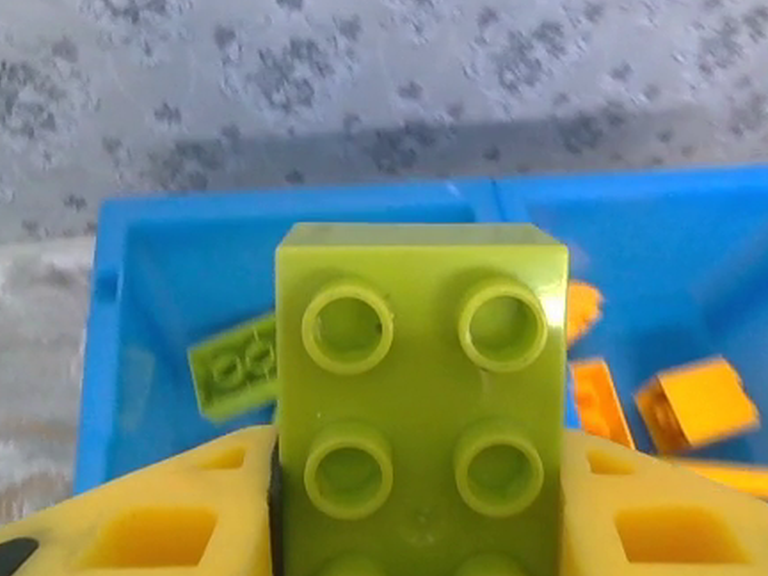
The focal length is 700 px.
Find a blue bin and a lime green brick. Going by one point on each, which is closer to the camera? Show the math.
Blue bin: at (742, 265), depth ≈ 34.7 cm
Lime green brick: at (422, 333), depth ≈ 7.4 cm
Comparison: 7.4 < 34.7
Answer: lime green brick
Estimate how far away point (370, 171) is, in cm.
40.1
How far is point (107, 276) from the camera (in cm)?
24.5
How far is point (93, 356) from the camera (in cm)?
23.0
